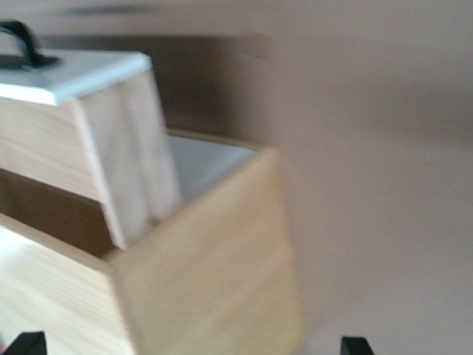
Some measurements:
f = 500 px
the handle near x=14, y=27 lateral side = Left.
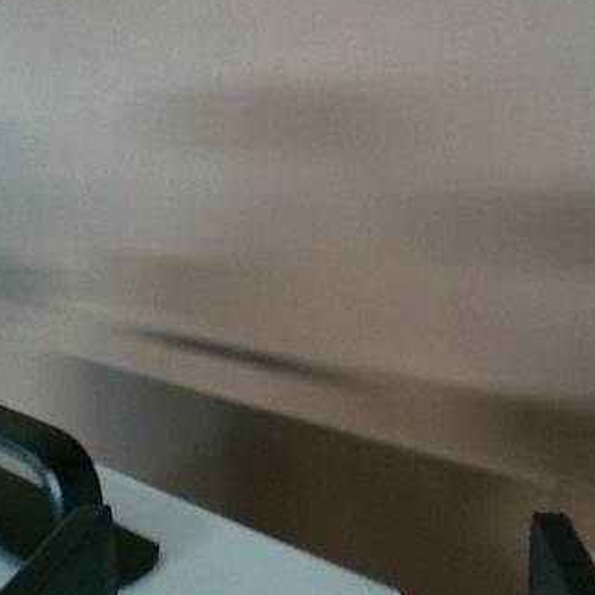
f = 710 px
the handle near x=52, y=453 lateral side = Left.
